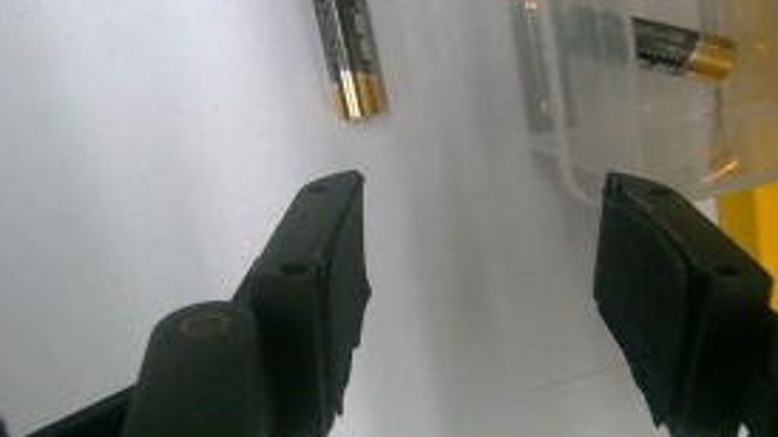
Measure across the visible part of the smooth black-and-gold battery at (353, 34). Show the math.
Physical span ≈ 1.6 cm
Edges: (321, 42), (371, 31)
Span in pixels = √((371 − 321)² + (42 − 31)²) = 51 px
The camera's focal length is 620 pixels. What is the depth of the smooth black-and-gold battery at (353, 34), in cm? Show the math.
Depth = focal length × physical span / span in pixels = 620 × 1.6 / 51 = 19.5 cm
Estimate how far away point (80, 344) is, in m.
0.202
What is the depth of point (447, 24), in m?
0.203
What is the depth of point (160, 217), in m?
0.198
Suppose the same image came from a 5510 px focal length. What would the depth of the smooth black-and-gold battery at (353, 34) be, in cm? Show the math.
Depth = focal length × physical span / span in pixels = 5510 × 1.6 / 51 = 172.9 cm
